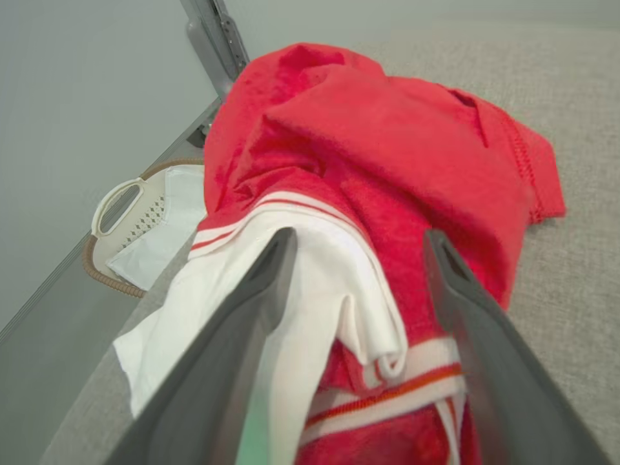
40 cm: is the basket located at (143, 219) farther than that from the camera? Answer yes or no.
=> yes
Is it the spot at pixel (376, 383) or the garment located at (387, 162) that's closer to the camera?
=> the spot at pixel (376, 383)
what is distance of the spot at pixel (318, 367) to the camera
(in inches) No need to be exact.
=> around 3 in
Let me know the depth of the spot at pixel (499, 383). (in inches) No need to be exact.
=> around 2 in
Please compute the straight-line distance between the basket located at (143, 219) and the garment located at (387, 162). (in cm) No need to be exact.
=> around 58 cm
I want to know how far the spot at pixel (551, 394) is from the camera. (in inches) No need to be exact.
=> around 2 in
